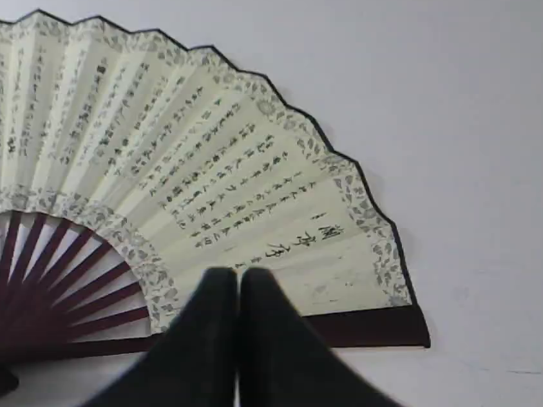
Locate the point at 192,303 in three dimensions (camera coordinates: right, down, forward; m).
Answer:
(-0.013, 0.017, 0.099)

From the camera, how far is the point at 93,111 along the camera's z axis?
0.488m

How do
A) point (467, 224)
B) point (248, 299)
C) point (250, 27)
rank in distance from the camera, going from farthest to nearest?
point (250, 27)
point (467, 224)
point (248, 299)

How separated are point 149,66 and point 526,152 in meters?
0.332

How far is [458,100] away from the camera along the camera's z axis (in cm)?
52.6

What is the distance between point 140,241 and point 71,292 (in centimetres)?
6.0

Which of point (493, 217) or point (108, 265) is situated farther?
point (493, 217)

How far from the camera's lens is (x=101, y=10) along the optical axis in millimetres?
536

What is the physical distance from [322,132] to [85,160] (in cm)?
19.6

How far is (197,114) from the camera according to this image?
490 mm

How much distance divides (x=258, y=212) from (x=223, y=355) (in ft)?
1.227

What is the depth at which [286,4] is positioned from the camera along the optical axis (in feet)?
1.828

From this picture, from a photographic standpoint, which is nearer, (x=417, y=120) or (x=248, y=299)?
(x=248, y=299)

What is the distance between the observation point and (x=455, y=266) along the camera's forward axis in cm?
46.1

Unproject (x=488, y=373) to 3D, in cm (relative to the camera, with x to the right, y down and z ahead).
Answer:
(15.1, 11.9, 43.1)

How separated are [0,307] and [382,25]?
1.339ft

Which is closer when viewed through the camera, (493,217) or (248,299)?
(248,299)

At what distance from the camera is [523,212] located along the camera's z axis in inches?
19.12

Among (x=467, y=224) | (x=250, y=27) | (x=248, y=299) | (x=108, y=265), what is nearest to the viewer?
(x=248, y=299)

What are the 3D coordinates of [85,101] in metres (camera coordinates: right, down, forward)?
(-0.159, -0.087, 0.489)

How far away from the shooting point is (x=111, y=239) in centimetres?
43.2

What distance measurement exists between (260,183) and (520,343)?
0.725 feet

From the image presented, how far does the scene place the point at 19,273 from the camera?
0.420 m
